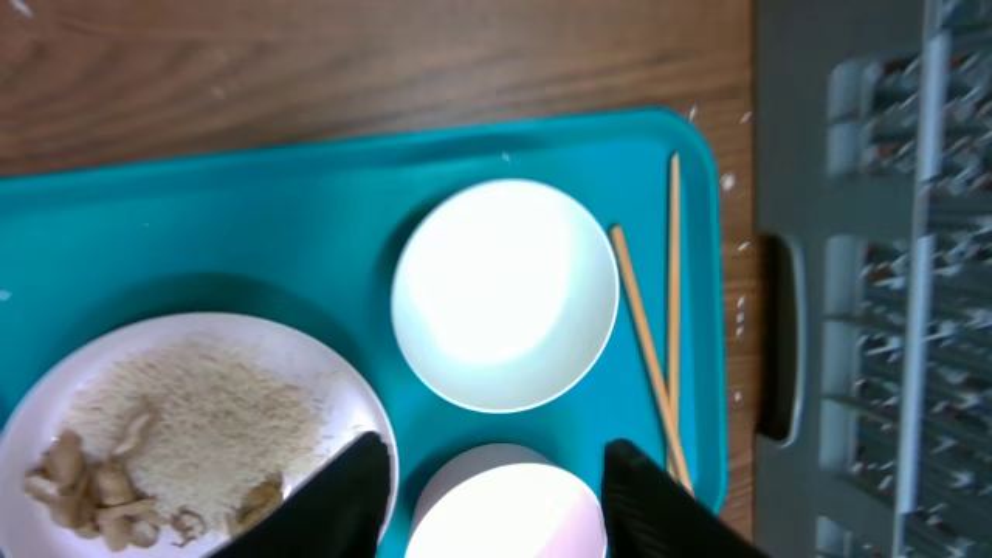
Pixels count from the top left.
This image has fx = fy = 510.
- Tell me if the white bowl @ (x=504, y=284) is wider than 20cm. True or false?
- false
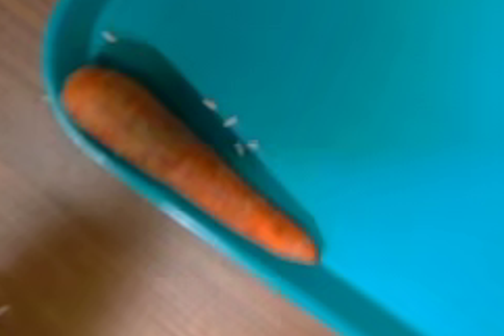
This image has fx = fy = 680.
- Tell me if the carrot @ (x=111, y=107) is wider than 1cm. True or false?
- true
